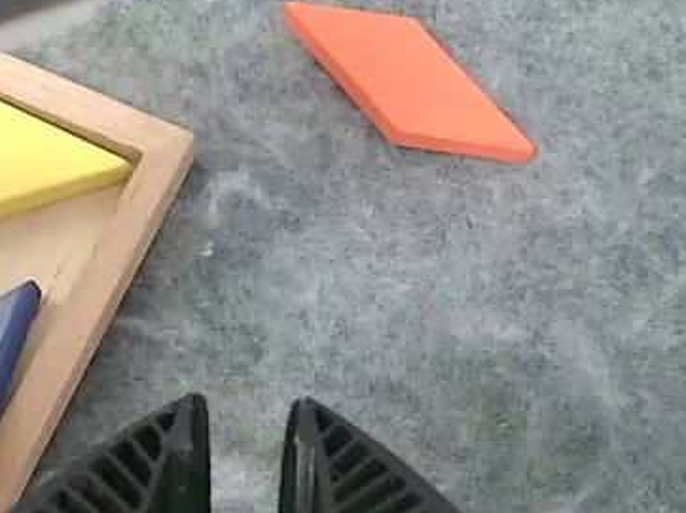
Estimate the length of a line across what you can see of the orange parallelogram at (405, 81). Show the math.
Physical span ≈ 2.8 cm
Opposite edges: (368, 117), (443, 47)
Apparent span = √((443 − 368)² + (117 − 47)²) = 103 px
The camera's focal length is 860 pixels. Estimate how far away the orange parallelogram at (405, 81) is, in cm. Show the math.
Depth = focal length × physical span / apparent span = 860 × 2.8 / 103 = 23.4 cm
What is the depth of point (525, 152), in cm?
21.8
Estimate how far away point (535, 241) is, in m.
0.216
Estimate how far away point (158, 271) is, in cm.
21.3
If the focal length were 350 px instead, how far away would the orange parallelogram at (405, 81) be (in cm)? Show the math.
Depth = focal length × physical span / apparent span = 350 × 2.8 / 103 = 9.5 cm
